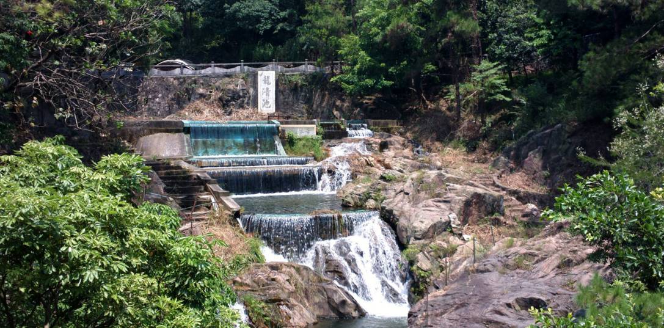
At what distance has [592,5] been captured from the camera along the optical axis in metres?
14.2

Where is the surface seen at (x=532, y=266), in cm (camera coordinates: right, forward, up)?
(346, 975, -177)

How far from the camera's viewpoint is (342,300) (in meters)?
11.4

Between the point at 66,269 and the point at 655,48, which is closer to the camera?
the point at 66,269

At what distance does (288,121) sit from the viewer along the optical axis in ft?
78.9

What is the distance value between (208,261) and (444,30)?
2039 centimetres

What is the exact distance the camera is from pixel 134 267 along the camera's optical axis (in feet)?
17.0

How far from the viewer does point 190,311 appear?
16.7 feet

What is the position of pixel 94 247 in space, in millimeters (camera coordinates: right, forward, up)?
(-1869, 4469, -660)

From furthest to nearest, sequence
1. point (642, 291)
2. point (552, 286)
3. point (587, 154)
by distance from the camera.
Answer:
1. point (587, 154)
2. point (552, 286)
3. point (642, 291)

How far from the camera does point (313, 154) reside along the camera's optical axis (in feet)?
68.7

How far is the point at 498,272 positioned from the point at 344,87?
700 inches

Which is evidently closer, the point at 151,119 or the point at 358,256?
the point at 358,256

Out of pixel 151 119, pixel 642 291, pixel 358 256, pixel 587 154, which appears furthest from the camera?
pixel 151 119

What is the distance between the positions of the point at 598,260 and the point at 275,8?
32101 millimetres

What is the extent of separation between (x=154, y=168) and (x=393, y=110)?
542 inches

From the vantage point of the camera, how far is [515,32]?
23.4 metres

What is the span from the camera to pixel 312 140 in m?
22.4

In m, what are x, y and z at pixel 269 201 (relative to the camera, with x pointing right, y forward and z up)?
(-1.83, 16.66, -1.11)

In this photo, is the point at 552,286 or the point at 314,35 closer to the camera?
the point at 552,286

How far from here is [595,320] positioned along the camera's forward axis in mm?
4895

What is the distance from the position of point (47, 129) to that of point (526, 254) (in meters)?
13.2

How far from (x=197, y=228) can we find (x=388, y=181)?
21.3 feet
